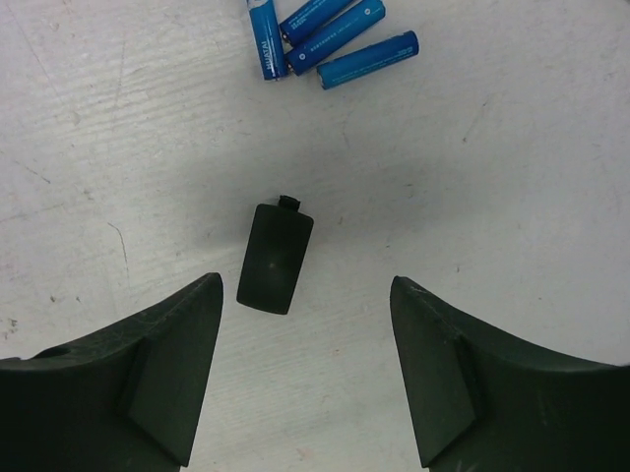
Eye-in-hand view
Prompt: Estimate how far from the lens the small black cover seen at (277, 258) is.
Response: From the look of it, the small black cover seen at (277, 258) is 18 cm from the camera.

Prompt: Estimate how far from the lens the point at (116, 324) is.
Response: From the look of it, the point at (116, 324) is 9 cm from the camera.

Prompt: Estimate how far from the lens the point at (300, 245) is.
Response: From the look of it, the point at (300, 245) is 18 cm from the camera.

